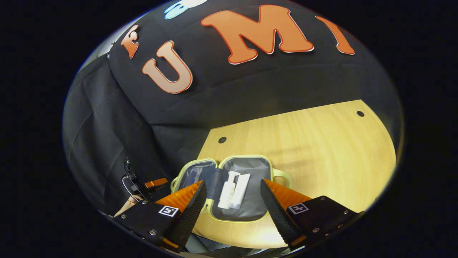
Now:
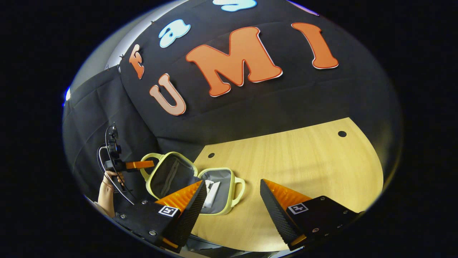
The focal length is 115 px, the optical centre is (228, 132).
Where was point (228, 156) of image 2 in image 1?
[246, 139]
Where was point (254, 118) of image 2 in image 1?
[278, 94]
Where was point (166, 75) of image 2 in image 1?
[169, 42]
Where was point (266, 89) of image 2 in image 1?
[296, 62]
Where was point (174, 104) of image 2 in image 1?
[176, 78]
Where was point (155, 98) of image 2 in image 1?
[149, 76]
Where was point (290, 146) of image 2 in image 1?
[316, 125]
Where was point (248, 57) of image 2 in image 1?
[280, 27]
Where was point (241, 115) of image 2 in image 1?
[264, 89]
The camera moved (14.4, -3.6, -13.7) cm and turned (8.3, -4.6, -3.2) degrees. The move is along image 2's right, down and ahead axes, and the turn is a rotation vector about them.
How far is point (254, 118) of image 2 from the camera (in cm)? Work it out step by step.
Match in image 1: (278, 94)
Lens distortion: too large to triangulate
Depth by eye ≈ 62.7 cm
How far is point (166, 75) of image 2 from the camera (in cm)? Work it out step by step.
Match in image 1: (169, 42)
Lens distortion: too large to triangulate
Depth by eye ≈ 50.8 cm
